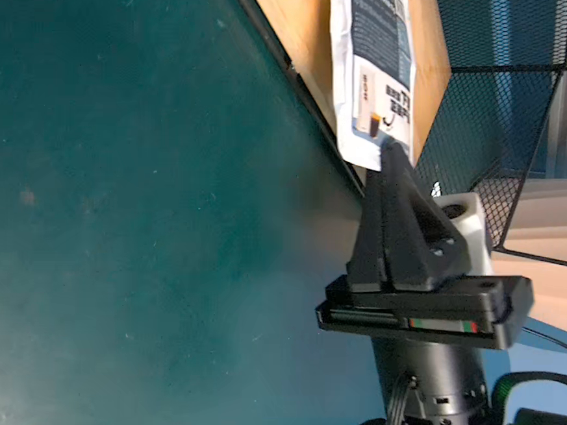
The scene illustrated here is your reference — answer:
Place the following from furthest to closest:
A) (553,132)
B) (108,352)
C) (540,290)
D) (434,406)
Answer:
1. (553,132)
2. (540,290)
3. (434,406)
4. (108,352)

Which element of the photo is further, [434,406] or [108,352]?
[434,406]

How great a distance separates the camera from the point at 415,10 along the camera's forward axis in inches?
14.35

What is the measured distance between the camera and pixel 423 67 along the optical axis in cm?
40.5

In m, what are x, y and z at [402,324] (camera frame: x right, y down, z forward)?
(0.055, 0.053, 0.251)

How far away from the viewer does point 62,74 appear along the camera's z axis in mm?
144

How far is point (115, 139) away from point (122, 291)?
0.068 meters

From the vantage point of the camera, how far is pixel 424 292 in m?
0.246

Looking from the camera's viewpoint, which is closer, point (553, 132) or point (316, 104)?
point (316, 104)

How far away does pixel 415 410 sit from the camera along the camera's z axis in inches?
10.36

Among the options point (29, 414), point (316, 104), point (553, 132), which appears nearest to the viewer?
point (29, 414)

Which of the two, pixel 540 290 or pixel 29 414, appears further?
pixel 540 290

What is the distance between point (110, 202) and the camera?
17.6 cm

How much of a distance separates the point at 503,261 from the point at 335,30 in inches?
19.56

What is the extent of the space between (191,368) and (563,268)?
20.21 inches

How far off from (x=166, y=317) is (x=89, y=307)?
0.172 ft

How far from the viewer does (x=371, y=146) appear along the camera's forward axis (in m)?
0.273

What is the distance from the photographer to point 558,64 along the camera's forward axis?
1.955 ft

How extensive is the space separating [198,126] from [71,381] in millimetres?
128

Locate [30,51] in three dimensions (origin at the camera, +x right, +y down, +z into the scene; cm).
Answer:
(-8.6, -5.2, 13.2)

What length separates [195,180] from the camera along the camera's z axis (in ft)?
0.720

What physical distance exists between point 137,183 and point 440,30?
32.8 centimetres

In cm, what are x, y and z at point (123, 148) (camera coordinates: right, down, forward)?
(-6.8, -2.5, 17.6)
